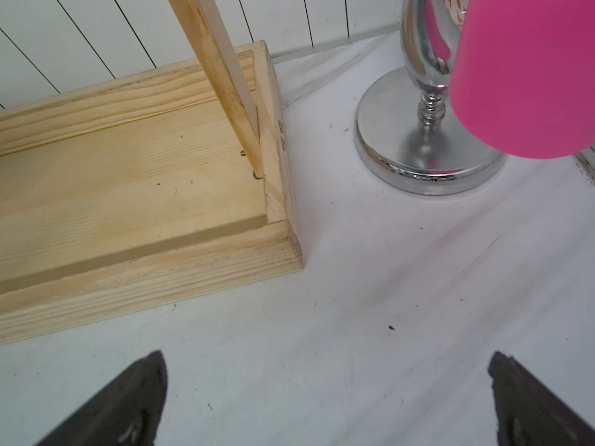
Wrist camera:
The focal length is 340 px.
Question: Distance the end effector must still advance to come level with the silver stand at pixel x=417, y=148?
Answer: about 22 centimeters

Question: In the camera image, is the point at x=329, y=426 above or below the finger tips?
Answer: below

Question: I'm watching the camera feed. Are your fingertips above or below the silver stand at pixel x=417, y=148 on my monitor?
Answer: below

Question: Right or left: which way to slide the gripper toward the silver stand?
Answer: right

